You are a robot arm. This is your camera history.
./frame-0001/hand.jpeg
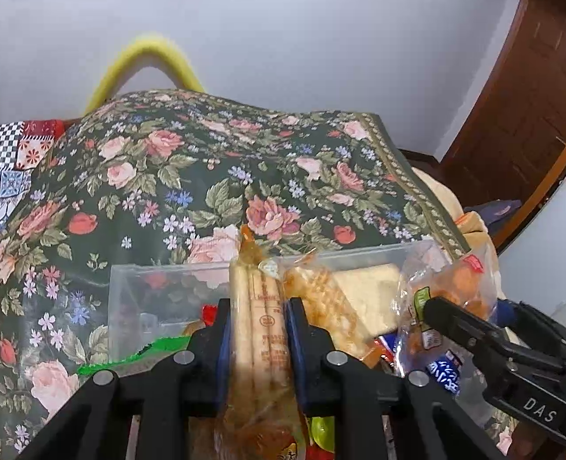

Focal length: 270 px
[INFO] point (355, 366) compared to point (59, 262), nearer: point (355, 366)
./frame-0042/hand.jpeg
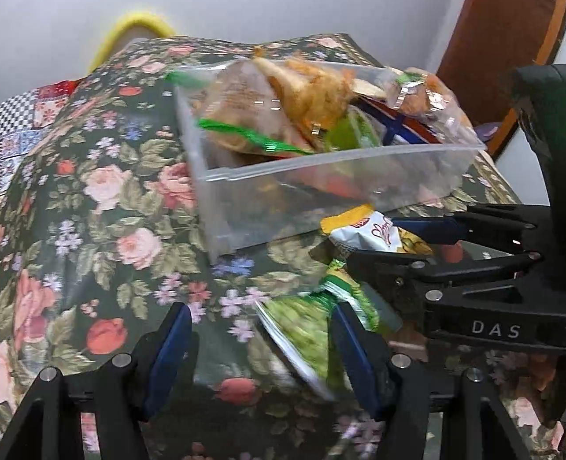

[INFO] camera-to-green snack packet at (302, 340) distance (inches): 5.1
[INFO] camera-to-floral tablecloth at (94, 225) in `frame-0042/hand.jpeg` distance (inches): 6.8
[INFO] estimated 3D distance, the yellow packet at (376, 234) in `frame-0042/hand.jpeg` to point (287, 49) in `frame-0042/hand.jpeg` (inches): 19.9
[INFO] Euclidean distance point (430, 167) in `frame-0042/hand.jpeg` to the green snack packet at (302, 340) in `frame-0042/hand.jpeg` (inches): 6.1
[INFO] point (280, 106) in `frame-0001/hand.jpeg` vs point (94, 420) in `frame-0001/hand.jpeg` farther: point (280, 106) in `frame-0001/hand.jpeg`
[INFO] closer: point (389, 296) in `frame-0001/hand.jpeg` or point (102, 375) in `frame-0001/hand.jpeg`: point (102, 375) in `frame-0001/hand.jpeg`
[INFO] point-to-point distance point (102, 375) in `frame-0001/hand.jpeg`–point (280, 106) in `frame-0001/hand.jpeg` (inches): 55.9
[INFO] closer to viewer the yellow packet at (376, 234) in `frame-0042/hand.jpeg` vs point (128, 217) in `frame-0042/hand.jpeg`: yellow packet at (376, 234) in `frame-0042/hand.jpeg`
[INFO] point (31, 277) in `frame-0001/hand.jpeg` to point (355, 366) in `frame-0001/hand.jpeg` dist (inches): 9.2
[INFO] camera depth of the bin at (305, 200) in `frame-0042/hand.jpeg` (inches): 6.2
